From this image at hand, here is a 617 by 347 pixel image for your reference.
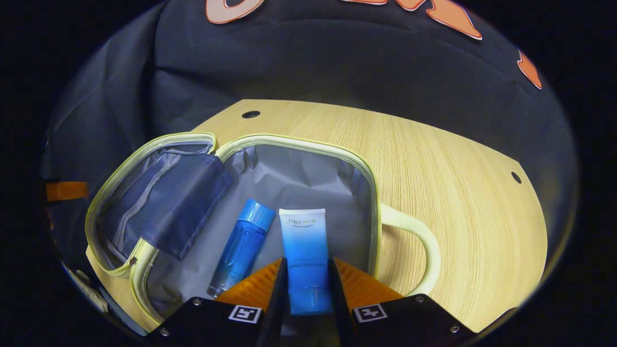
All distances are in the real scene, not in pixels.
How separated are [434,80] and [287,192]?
45.8 centimetres

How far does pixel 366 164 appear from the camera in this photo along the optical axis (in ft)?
0.66

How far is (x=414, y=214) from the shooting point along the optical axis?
234mm

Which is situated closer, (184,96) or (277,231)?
(277,231)

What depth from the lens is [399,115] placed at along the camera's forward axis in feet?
1.47

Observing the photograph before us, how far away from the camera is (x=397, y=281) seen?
0.531ft

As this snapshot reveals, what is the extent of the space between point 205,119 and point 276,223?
62.0 centimetres

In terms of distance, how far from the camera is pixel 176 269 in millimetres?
146

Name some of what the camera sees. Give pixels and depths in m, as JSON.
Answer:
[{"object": "suitcase", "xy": [297, 144], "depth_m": 0.240}, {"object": "blue-and-white tube", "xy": [305, 245], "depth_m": 0.130}, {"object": "wooden table", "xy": [450, 190], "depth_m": 0.263}, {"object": "blue bottle", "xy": [241, 245], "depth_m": 0.171}]

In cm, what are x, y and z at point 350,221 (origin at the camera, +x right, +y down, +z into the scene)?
(5.4, 6.8, 21.7)

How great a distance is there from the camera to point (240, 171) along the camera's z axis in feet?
0.86

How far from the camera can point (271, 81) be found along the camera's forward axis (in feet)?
1.56

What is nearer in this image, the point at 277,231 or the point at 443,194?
the point at 277,231

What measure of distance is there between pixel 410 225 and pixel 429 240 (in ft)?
0.10

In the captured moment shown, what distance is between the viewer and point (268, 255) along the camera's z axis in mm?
182

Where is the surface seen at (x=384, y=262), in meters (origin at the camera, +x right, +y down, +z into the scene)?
(0.093, 0.122, 0.182)

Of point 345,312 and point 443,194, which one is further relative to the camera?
point 443,194

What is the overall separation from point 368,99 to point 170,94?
29.64 inches
